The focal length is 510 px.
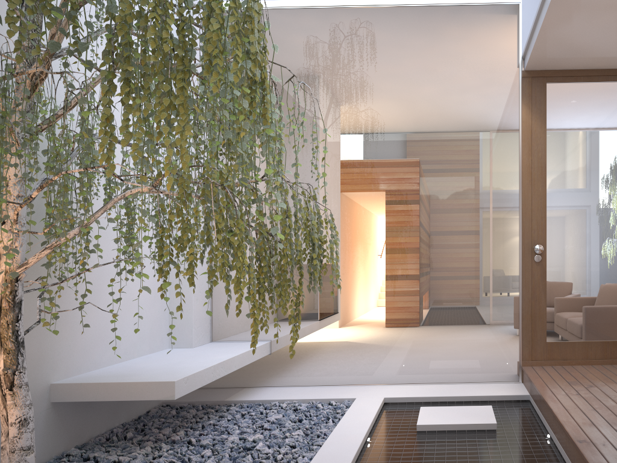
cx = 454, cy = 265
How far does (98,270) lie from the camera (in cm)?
315

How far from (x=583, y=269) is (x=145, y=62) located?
3.49 m

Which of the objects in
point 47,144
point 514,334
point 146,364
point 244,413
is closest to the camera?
point 47,144

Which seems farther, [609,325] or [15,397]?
[609,325]

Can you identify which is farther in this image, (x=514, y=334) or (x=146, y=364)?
(x=514, y=334)

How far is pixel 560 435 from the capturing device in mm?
2769

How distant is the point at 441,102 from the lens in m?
4.23

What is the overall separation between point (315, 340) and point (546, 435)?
2.11m

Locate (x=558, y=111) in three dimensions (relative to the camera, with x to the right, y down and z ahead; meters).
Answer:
(0.87, -1.29, 4.23)

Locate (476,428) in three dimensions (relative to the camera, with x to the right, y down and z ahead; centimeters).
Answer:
(18, 101, 316)

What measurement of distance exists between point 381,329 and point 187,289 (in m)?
1.54

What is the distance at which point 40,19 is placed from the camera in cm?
196

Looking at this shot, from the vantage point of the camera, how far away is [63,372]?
9.41 ft

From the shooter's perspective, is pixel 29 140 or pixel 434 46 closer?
pixel 29 140

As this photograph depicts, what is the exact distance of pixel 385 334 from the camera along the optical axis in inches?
166

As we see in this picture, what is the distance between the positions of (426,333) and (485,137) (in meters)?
1.70

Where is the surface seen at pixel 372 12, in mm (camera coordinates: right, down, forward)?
(-700, -2107, 4225)

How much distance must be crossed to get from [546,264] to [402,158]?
151 cm

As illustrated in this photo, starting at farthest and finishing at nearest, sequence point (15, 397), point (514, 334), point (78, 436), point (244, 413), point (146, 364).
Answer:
1. point (514, 334)
2. point (244, 413)
3. point (146, 364)
4. point (78, 436)
5. point (15, 397)

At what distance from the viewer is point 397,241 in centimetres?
423

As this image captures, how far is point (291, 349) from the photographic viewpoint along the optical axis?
223cm

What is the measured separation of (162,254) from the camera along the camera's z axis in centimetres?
179

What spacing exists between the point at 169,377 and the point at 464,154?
2.66 meters
